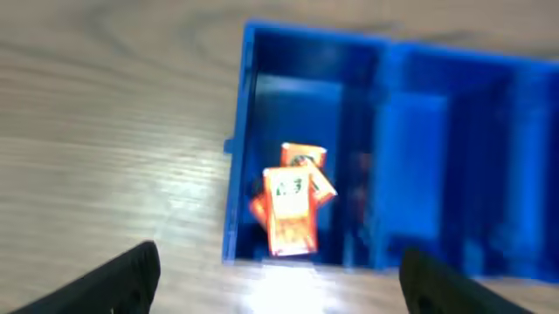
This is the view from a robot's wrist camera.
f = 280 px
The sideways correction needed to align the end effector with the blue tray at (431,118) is 14.4 centimeters right.
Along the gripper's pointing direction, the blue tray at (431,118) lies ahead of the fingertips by 20.7 centimeters.
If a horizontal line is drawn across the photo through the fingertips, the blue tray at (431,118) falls above it.
